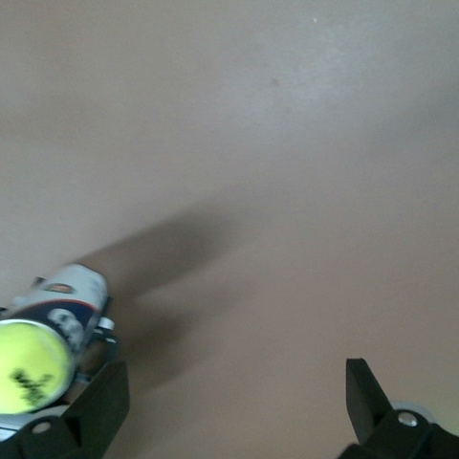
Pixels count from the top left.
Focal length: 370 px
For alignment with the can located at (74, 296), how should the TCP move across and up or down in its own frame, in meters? Left 0.177 meters and down 0.031 meters.
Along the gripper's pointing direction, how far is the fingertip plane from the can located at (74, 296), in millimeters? 207 millimeters.
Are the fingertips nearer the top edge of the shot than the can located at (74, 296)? No.
